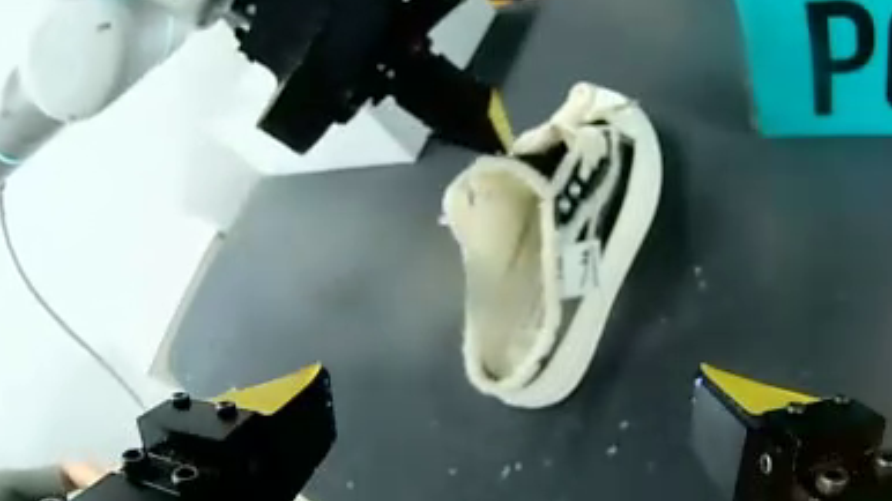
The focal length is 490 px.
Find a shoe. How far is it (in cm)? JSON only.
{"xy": [546, 218], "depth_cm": 29.1}
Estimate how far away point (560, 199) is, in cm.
30.4
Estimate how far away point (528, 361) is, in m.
0.291
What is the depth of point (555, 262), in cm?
29.2
